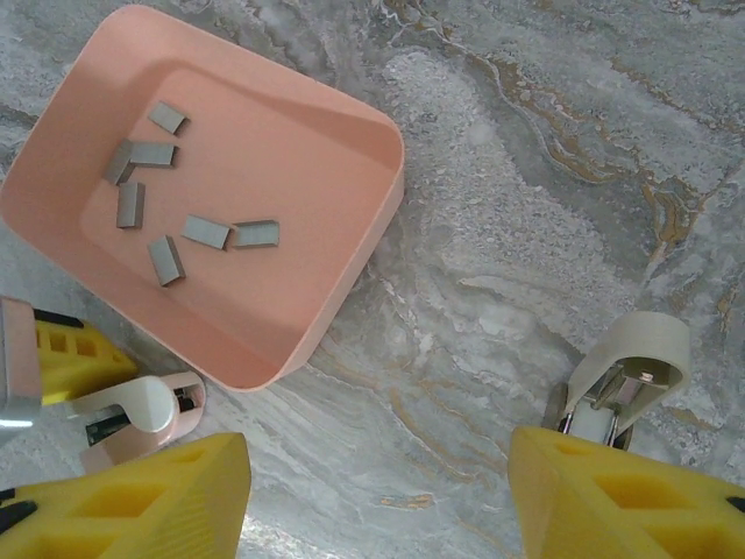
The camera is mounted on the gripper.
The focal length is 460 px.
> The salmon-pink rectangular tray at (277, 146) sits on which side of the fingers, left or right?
Left.
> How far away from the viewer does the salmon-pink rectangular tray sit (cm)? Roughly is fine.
24 cm.
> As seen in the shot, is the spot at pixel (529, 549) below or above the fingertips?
Below.
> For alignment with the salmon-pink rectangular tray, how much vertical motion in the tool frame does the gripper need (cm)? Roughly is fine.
3 cm up.
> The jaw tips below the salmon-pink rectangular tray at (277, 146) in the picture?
Yes.
